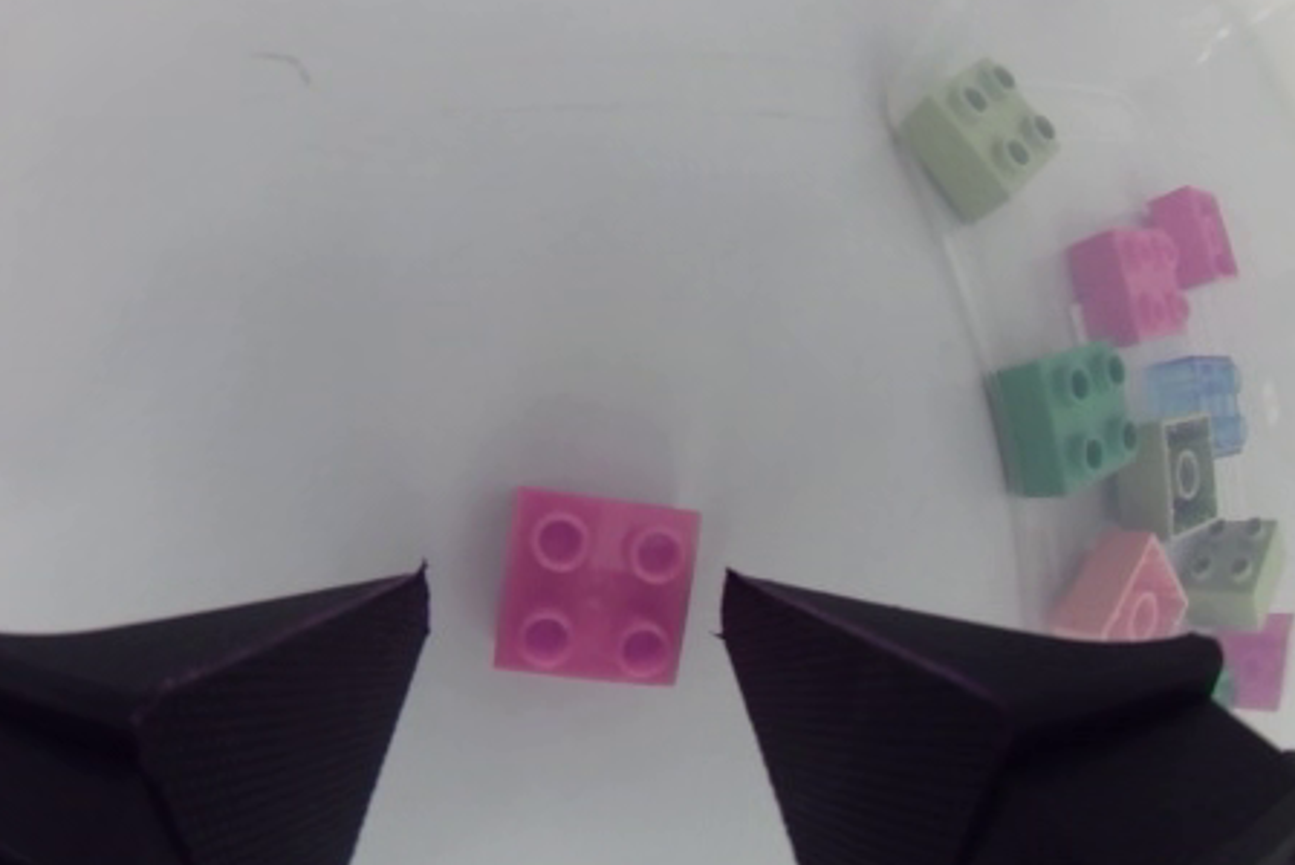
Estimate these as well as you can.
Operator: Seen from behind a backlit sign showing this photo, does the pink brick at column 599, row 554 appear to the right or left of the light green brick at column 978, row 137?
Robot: right
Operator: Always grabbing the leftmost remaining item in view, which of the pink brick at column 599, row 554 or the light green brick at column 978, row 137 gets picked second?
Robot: the light green brick
